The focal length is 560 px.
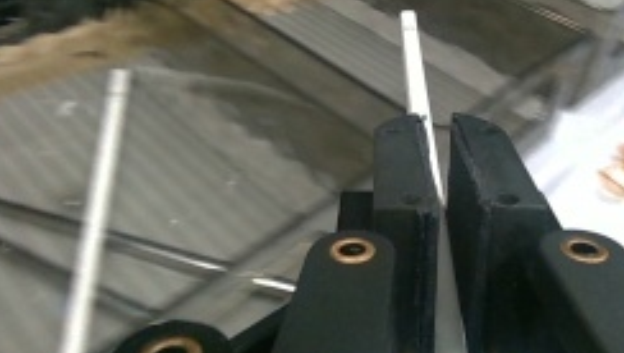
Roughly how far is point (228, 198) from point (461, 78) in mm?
197

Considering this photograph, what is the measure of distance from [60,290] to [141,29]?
7.22 inches

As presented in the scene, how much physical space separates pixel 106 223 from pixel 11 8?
0.16 m

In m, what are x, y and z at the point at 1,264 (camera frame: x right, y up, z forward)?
(-0.131, -0.037, 0.258)

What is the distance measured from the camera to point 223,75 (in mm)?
333

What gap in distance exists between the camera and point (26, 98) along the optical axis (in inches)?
13.51

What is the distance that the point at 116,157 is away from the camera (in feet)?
1.02

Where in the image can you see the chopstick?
(415,93)

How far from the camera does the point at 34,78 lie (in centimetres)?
35.7

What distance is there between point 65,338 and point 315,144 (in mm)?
141

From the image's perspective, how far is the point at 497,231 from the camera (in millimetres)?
75

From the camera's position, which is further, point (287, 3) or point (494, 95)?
point (287, 3)

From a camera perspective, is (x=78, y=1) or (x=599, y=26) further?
(x=78, y=1)

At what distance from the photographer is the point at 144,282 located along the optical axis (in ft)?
0.84

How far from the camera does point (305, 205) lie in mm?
292

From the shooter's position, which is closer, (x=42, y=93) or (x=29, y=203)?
(x=29, y=203)

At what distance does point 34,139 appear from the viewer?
12.51 inches

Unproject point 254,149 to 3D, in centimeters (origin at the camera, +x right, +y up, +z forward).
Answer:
(-3.1, 1.6, 32.0)
